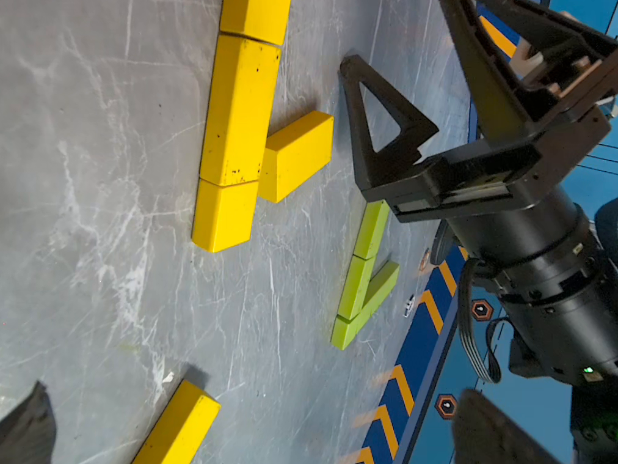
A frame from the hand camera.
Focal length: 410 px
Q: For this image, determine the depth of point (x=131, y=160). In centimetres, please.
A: Roughly 14.7cm.
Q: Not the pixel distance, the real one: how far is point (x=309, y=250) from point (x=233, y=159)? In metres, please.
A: Roughly 0.152m.
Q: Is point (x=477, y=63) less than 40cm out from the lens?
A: Yes.
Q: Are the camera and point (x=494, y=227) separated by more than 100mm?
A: Yes.
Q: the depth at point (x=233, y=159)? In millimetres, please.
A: Roughly 178mm.
